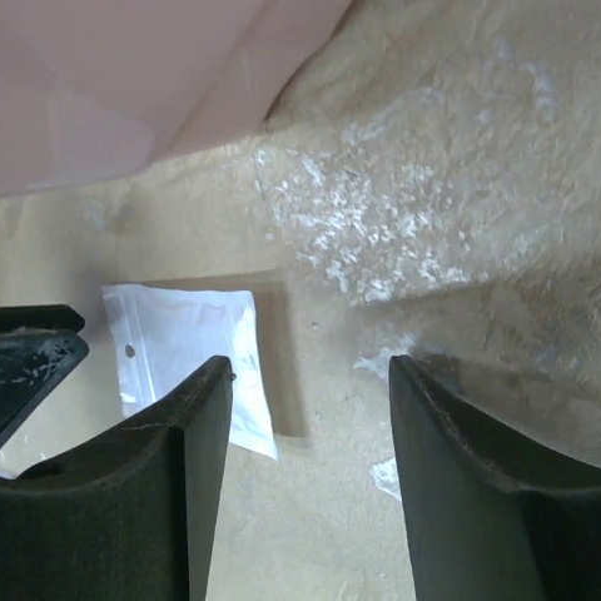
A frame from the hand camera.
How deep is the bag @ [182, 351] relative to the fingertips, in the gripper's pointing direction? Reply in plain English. The remaining forward travel before the fingers are even with the bag @ [182, 351] is 4.0cm.
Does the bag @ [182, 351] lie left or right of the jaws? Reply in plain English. Aligning the TCP with the bag @ [182, 351] requires a shift to the left.
